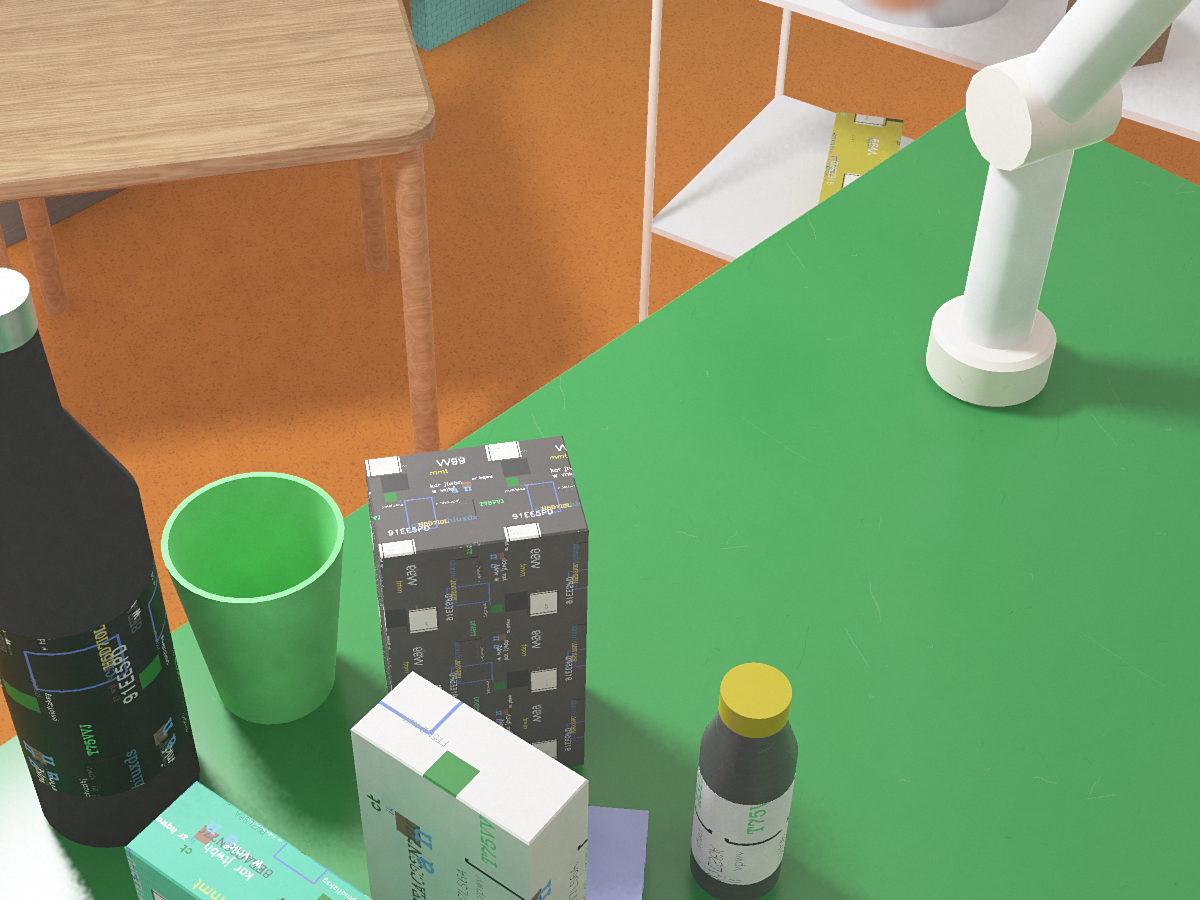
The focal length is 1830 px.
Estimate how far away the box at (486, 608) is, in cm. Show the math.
Physical span ≈ 9.1 cm
Edges: (380, 619), (586, 599)
Apparent span = √((586 - 380)² + (619 - 599)²) = 207 px
Distance = focal length × physical span / apparent span = 1830 × 9.1 / 207 = 80.4 cm
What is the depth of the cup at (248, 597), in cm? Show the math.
Physical span ≈ 12.2 cm
Edges: (241, 717), (256, 472)
Apparent span = √((256 - 241)² + (717 - 472)²) = 245 px
Distance = focal length × physical span / apparent span = 1830 × 12.2 / 245 = 91.1 cm
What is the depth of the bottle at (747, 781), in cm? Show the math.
Physical span ≈ 4.2 cm
Edges: (697, 777), (793, 786)
Apparent span = √((793 - 697)² + (786 - 777)²) = 96 px
Distance = focal length × physical span / apparent span = 1830 × 4.2 / 96 = 80.1 cm
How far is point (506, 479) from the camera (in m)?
0.802
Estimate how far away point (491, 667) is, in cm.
83.1
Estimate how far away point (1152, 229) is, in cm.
122.1
